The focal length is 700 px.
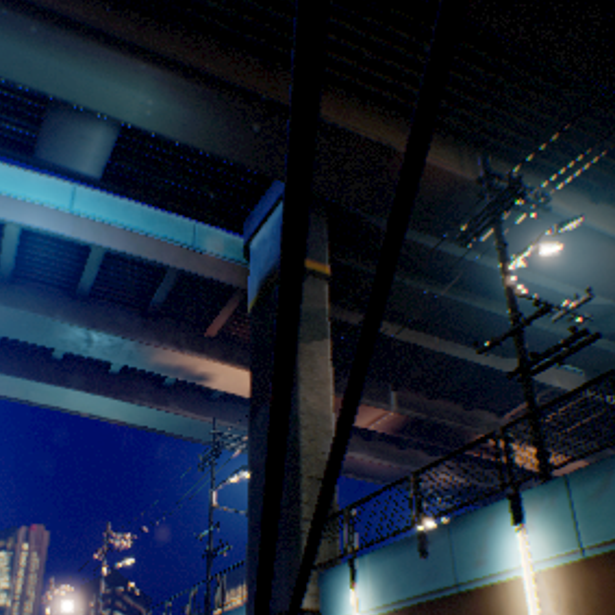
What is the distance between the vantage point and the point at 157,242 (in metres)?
27.4

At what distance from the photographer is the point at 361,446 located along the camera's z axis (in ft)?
129

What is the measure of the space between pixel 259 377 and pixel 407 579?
9.40 meters

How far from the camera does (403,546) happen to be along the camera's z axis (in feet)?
49.0

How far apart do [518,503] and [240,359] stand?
1948cm

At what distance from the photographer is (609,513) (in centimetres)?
1120

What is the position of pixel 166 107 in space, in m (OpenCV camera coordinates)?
(-4.24, -5.70, 20.94)

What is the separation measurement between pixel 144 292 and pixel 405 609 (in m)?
18.2

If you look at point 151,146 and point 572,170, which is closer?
point 151,146

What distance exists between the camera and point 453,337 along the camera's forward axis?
101 ft

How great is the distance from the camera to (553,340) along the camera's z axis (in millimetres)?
29949

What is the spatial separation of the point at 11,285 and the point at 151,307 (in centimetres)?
573

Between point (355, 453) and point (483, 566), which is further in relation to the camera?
point (355, 453)

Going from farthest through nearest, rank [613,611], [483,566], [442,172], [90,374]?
[90,374] > [442,172] > [483,566] > [613,611]

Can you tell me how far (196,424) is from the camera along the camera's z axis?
3492 centimetres

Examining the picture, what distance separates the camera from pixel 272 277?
77.7ft

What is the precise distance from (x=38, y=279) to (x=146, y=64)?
1128 cm

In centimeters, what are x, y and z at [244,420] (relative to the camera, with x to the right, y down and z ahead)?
(-337, 604, 3604)

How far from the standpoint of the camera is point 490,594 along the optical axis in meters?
12.6

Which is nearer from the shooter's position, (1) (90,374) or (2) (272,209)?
(2) (272,209)

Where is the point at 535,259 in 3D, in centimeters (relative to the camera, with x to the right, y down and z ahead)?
(796, -145, 2752)

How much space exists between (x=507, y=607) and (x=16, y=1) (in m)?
17.9

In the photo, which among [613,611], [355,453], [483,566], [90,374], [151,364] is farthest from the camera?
[355,453]
